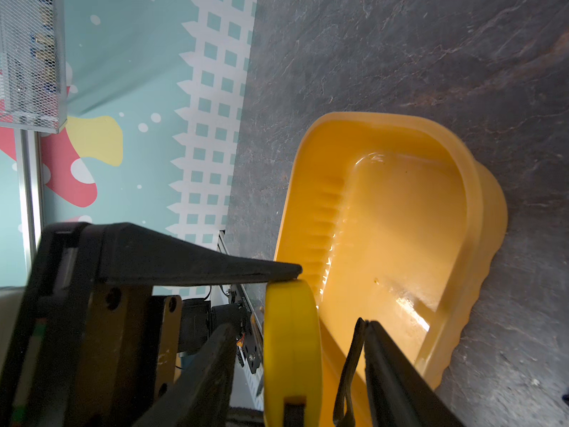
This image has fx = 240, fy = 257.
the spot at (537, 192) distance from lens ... 12 centimeters
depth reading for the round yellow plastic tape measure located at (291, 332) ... 9 centimeters
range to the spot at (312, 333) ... 9 centimeters
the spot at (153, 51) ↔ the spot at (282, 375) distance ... 67 centimeters
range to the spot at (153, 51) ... 55 centimeters
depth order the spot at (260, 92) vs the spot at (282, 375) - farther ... the spot at (260, 92)
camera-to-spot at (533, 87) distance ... 12 centimeters
